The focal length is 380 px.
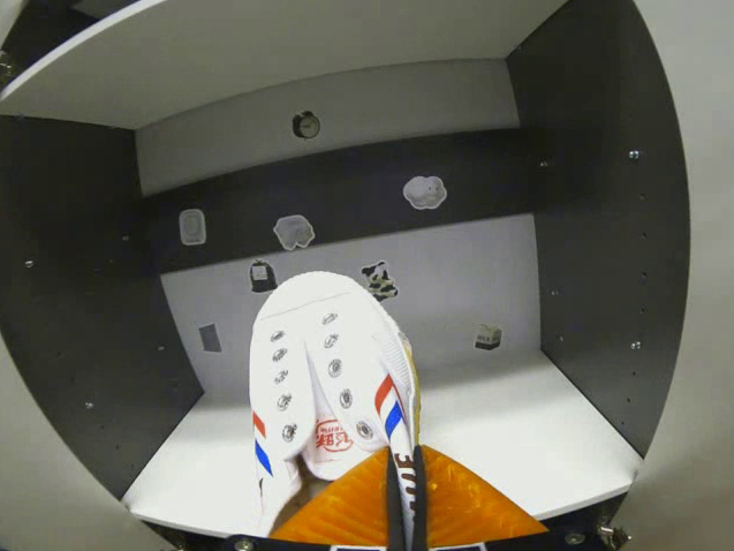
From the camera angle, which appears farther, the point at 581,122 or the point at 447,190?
the point at 447,190

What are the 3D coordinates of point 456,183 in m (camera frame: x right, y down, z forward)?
(0.105, -0.124, 0.414)

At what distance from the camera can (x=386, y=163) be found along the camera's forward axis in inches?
16.22

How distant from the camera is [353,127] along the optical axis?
15.80 inches

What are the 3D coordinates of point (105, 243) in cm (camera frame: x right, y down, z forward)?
(-30.3, -4.1, 34.4)

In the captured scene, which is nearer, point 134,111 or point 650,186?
point 650,186

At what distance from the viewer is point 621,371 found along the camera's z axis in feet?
0.828

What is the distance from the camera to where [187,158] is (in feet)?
1.316

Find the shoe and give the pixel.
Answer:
(328, 377)

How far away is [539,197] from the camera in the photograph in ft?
1.251

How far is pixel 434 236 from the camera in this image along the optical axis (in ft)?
1.422

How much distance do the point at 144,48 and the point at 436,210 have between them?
0.369 meters

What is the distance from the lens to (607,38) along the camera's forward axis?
0.544 feet

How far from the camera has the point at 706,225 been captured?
0.124 m

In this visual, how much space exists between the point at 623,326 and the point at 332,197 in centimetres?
34.3

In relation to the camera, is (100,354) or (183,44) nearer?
(183,44)

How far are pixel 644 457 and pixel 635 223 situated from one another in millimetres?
221

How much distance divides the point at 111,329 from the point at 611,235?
0.503 metres
